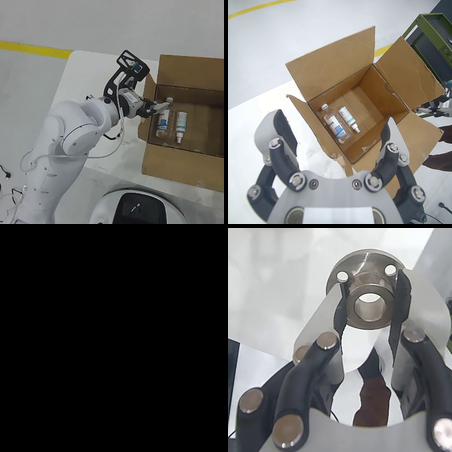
I'd like to know the distance between the point at (258, 274) and the metal flange located at (364, 271).
approx. 16.6 cm
What is the depth value of the point at (321, 355)?
approx. 8.7 cm
What's the z-distance of the metal flange located at (364, 271) from the camera?
approx. 12.3 cm
Depth estimate for the point at (351, 403), please.
approx. 116.7 cm
Distance of the point at (338, 326) relative to the point at (330, 363)?
approx. 2.4 cm
the depth at the point at (338, 326)?
approx. 10.7 cm
